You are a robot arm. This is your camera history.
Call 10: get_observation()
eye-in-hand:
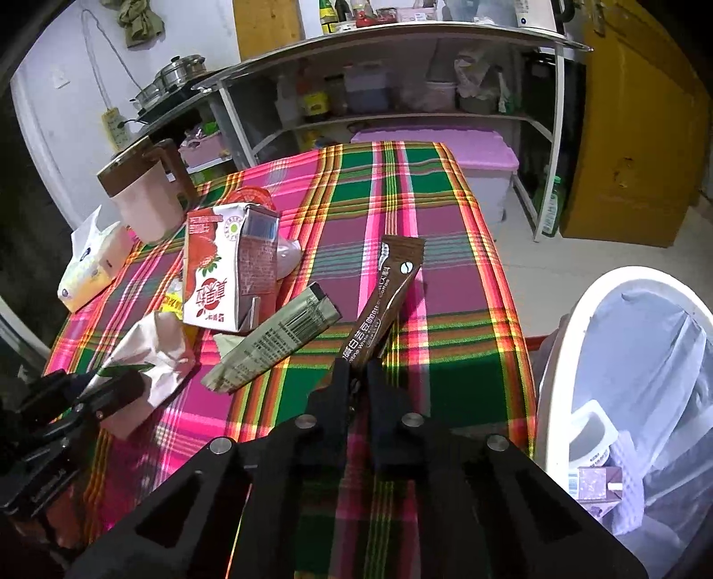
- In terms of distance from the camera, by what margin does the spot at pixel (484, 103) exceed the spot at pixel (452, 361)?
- 58.0 cm.
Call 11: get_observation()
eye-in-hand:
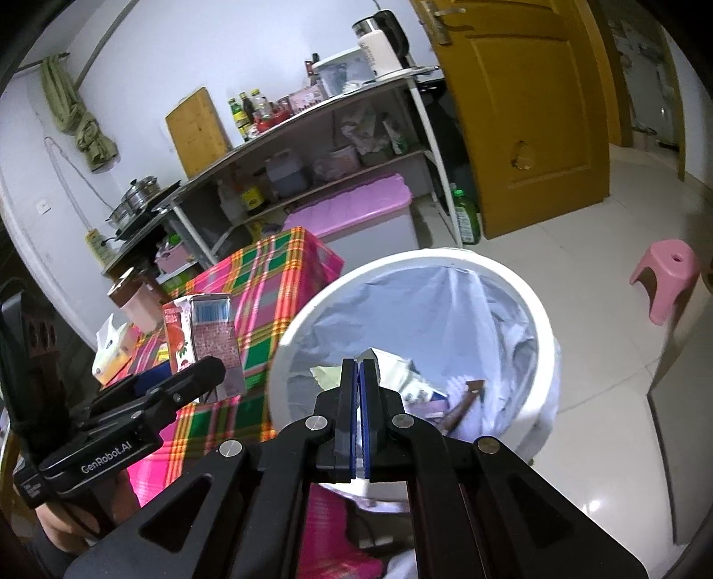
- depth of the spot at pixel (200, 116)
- 98.6 cm.
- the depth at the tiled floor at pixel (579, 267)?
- 75.5 cm.
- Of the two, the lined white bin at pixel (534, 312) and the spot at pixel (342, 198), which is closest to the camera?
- The lined white bin at pixel (534, 312).
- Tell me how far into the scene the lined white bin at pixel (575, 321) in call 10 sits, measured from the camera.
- 11.1 cm.
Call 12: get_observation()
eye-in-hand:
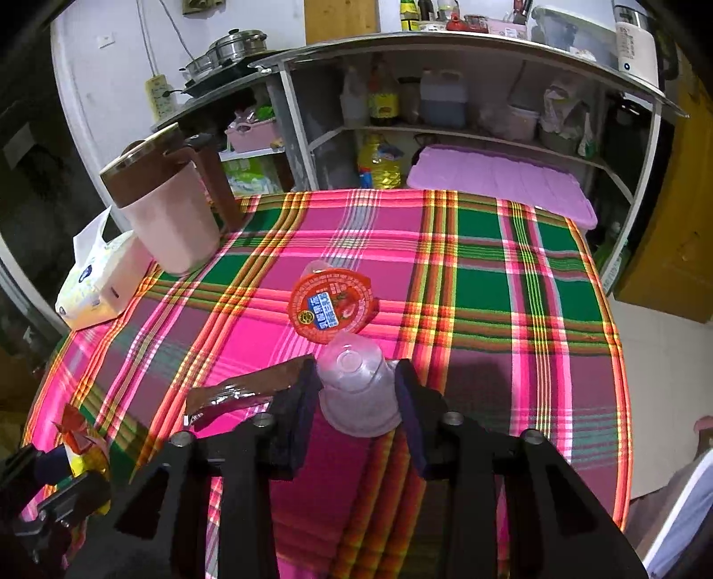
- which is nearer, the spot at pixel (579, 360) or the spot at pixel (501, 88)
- The spot at pixel (579, 360).
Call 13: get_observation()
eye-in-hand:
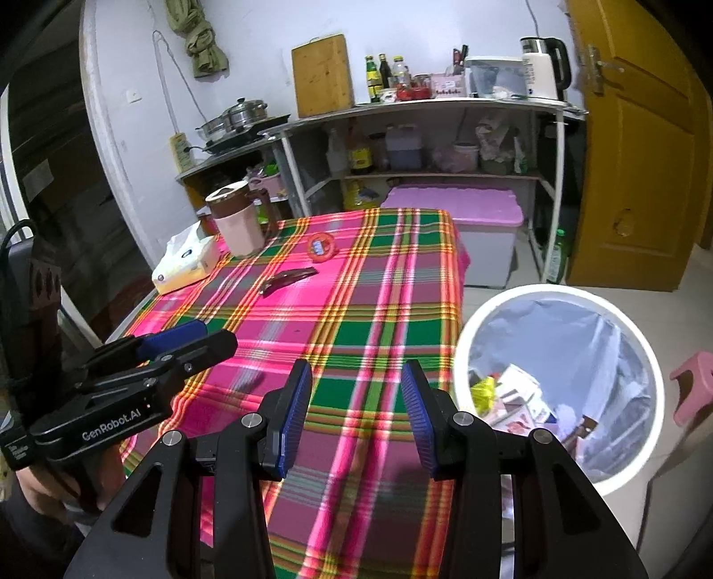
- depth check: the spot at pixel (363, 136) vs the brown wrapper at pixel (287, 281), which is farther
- The spot at pixel (363, 136).
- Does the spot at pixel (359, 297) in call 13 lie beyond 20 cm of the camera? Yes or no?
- Yes.
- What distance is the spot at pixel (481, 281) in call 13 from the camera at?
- 99.9 cm.
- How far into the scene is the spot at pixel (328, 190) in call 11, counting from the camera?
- 119.5 cm.
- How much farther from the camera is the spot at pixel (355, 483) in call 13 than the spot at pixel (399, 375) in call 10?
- 4.3 cm.
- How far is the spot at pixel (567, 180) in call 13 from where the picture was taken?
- 78.9 cm.
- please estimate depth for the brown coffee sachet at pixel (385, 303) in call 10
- 12.1 cm.
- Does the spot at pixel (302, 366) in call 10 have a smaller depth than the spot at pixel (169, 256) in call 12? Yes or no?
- Yes.
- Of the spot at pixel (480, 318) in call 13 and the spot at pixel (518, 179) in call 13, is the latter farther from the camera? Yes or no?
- Yes.
